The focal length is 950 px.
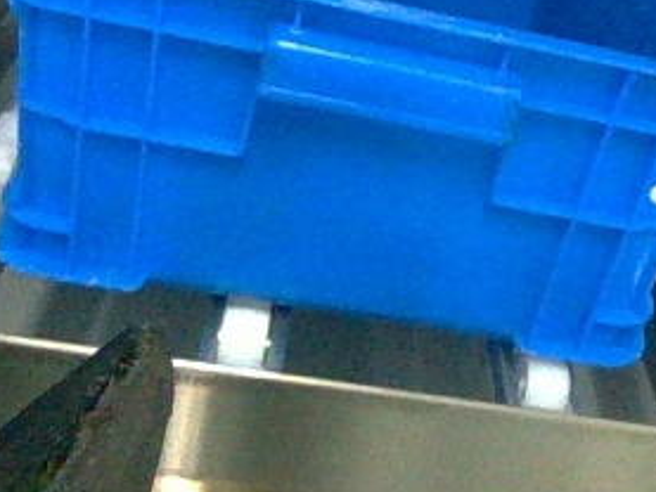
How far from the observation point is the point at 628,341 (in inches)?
17.99

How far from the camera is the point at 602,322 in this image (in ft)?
1.454

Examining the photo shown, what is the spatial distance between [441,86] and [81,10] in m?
0.140

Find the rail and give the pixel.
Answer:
[635, 481]

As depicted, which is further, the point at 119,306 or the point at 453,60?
the point at 119,306

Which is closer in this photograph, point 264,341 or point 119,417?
point 119,417

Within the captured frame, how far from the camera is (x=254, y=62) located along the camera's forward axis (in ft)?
1.234

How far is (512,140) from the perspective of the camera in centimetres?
38.8

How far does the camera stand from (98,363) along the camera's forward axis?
9.5cm

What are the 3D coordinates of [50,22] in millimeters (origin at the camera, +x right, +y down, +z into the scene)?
(-106, -87, 377)

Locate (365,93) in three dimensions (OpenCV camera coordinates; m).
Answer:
(0.015, -0.060, 0.367)

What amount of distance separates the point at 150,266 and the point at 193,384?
76 mm

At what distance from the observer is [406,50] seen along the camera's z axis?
369 millimetres

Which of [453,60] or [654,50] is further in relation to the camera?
[654,50]

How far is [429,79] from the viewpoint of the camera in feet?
1.191

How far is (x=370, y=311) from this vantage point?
45.6 centimetres

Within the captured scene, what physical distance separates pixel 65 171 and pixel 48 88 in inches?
1.56

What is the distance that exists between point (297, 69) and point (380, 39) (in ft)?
0.114
